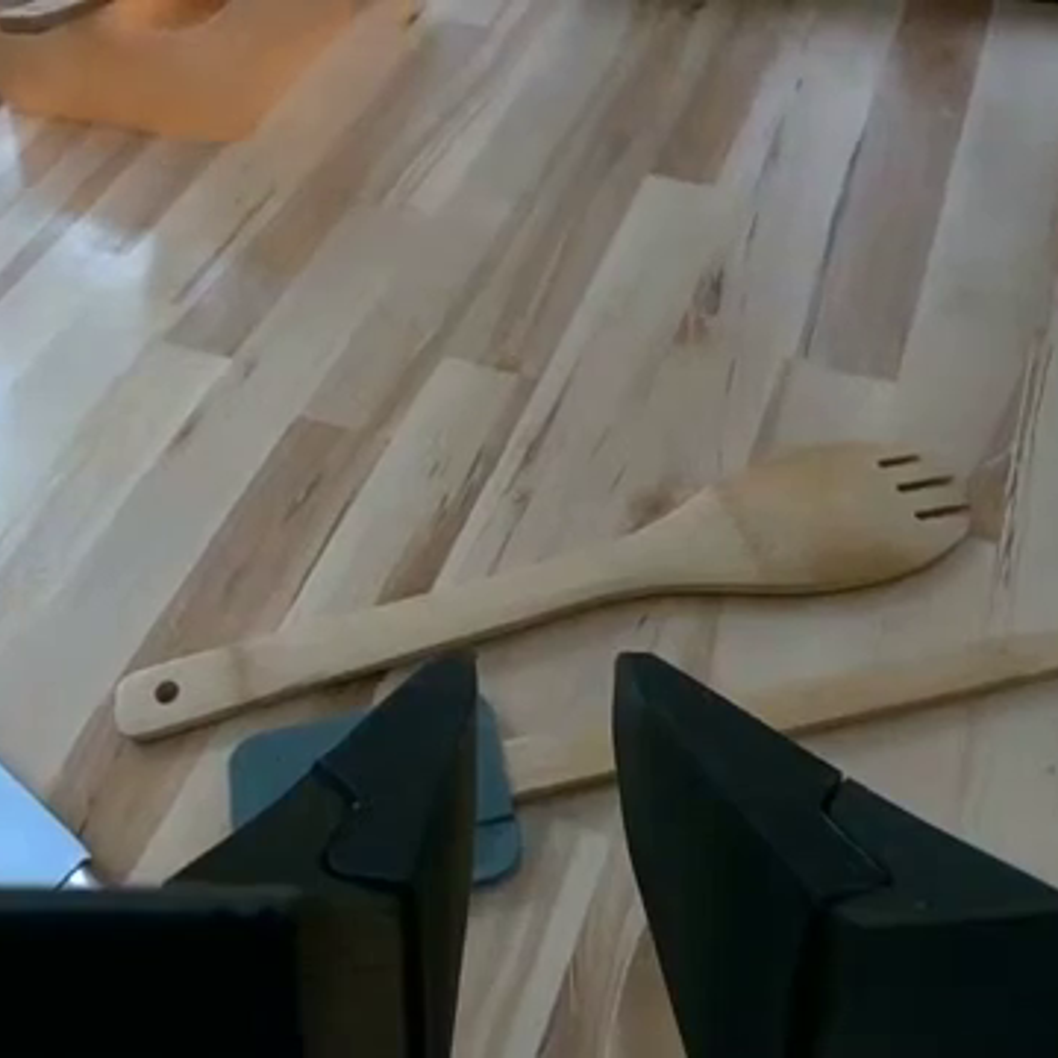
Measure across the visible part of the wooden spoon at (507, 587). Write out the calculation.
True span ≈ 28.6 cm
Edge pixels: (166, 661), (959, 490)
Apparent span = √((959 - 166)² + (661 - 490)²) = 811 px
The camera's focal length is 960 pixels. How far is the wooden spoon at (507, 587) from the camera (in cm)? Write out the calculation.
Depth = focal length × true span / apparent span = 960 × 28.6 / 811 = 33.9 cm
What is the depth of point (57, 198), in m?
0.50
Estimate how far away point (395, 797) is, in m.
0.07
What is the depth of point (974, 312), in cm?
38.9
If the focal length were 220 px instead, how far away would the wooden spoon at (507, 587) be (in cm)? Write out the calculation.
Depth = focal length × true span / apparent span = 220 × 28.6 / 811 = 7.8 cm
